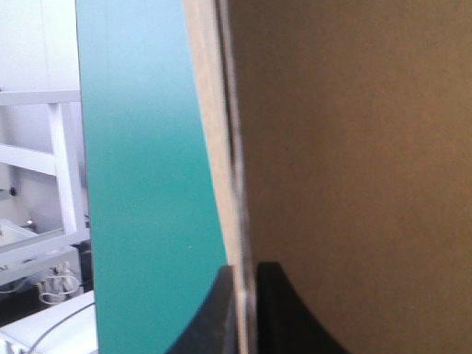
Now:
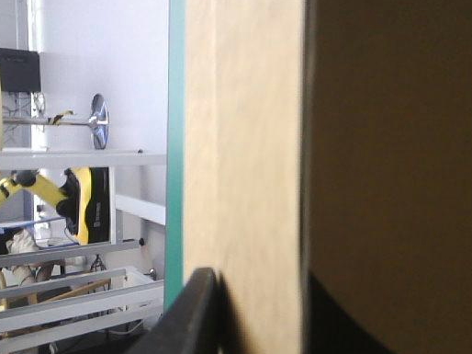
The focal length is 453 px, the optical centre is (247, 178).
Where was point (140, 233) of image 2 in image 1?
[9, 182]
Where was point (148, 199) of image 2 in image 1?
[16, 145]
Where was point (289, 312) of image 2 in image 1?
moved
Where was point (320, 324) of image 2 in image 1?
on the gripper
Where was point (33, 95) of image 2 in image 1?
out of view
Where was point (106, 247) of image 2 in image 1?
out of view
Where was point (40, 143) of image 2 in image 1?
out of view
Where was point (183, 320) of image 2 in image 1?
on the gripper
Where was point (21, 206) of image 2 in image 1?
out of view
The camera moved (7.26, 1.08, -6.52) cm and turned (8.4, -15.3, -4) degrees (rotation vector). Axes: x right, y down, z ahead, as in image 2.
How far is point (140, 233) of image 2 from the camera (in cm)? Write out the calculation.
In image 1: (9, 182)
Lens distortion: small
With the camera's turn undone = (9, 182) rotated by (-8.4, 15.3, 4) degrees = (144, 234)
Shift in x = 144 - 140 = 4 px, too small to triangulate
Estimated depth ≈ 366.3 cm
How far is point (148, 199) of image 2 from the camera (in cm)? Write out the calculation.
In image 1: (16, 145)
Lens distortion: small
With the camera's turn undone = (16, 145) rotated by (-8.4, 15.3, 4) degrees = (154, 201)
Shift in x = 154 - 148 = 6 px, too small to triangulate
Estimated depth ≈ 347.7 cm
